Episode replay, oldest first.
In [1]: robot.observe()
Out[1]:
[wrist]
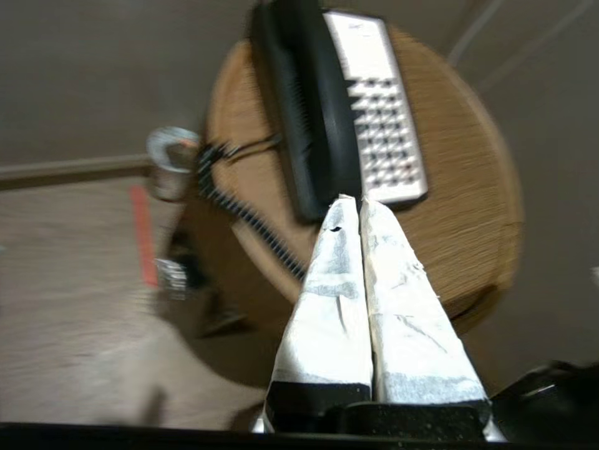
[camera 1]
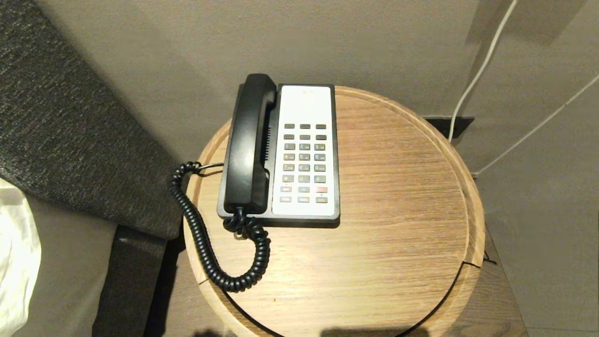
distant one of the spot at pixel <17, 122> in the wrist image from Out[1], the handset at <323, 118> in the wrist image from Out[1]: the spot at pixel <17, 122> in the wrist image from Out[1]
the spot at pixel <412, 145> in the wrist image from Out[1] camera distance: 435 millimeters
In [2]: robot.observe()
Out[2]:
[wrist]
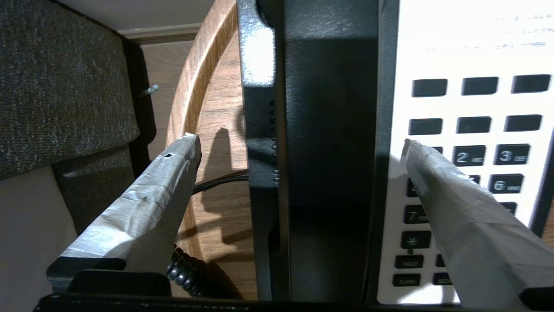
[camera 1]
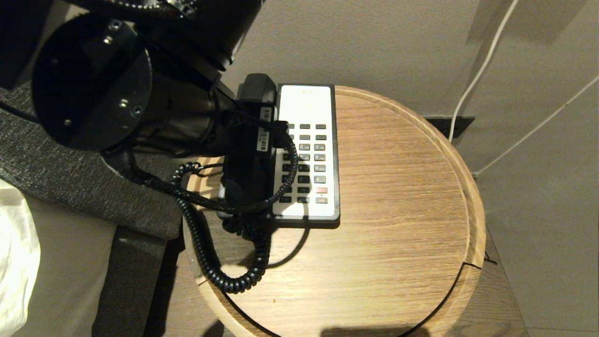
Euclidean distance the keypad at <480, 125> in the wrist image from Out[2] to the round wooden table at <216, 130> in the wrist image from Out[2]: 143 millimeters
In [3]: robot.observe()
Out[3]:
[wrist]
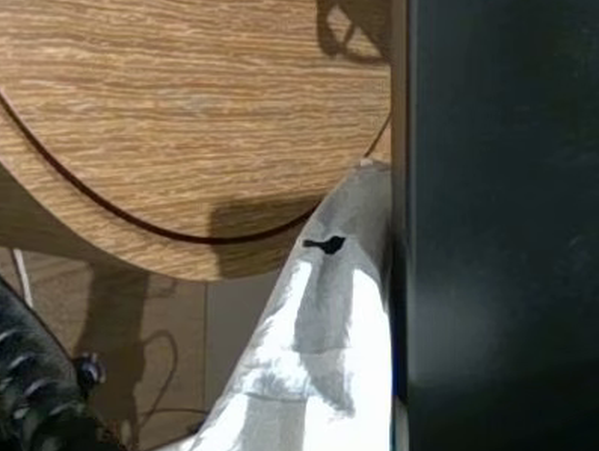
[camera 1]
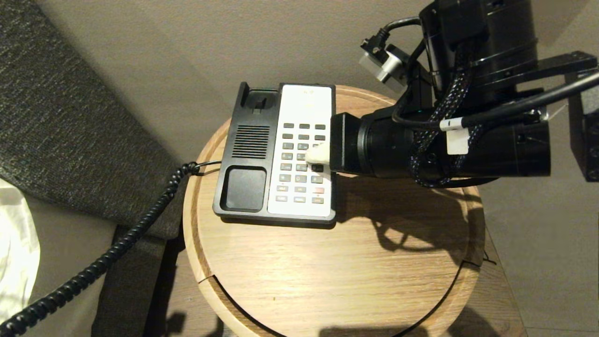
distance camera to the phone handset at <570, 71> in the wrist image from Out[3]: 106 millimeters
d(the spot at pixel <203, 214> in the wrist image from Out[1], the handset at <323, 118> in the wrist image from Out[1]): 147 millimeters
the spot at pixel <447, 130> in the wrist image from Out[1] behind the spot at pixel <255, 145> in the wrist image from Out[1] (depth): 110 millimeters
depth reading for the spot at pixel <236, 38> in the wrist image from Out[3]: 449 millimeters
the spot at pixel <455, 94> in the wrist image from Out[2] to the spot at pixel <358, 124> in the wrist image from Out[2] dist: 54 millimeters
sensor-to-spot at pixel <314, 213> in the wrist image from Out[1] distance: 364 millimeters
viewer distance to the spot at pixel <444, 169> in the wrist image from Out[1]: 493 millimeters
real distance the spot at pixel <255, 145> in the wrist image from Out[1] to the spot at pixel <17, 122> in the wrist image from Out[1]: 440 millimeters
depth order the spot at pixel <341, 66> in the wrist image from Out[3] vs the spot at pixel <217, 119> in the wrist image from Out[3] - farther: the spot at pixel <341, 66> in the wrist image from Out[3]
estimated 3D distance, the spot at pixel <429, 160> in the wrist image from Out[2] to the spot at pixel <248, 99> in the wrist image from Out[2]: 80 millimeters
